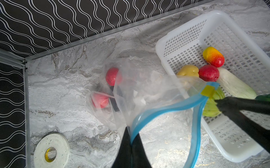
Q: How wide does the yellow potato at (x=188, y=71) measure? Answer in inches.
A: 1.5
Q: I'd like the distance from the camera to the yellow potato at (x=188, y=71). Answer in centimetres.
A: 31.6
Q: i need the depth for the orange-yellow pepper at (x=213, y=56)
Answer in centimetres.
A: 33.6
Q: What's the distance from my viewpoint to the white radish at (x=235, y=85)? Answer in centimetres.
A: 30.5
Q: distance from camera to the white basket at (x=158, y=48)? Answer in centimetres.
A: 28.9
